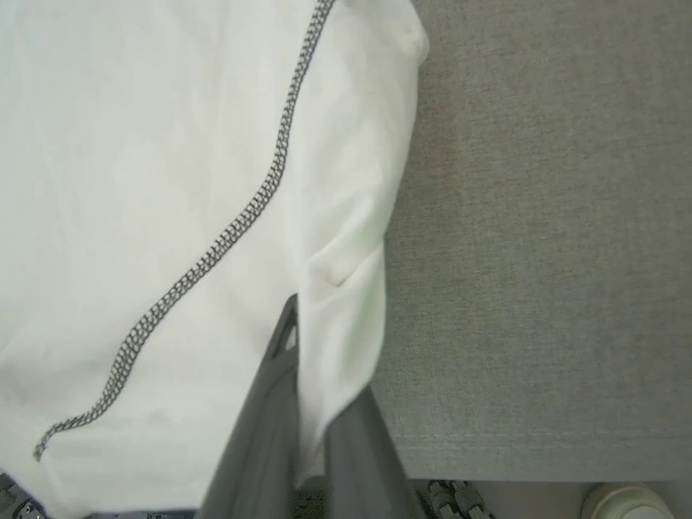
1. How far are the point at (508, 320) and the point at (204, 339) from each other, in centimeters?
13.4
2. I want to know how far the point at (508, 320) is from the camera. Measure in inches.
6.1
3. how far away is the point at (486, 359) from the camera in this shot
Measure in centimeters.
15.5
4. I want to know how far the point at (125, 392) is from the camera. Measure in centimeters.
16.9
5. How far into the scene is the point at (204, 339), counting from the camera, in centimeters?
16.0
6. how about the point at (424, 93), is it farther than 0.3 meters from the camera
nope
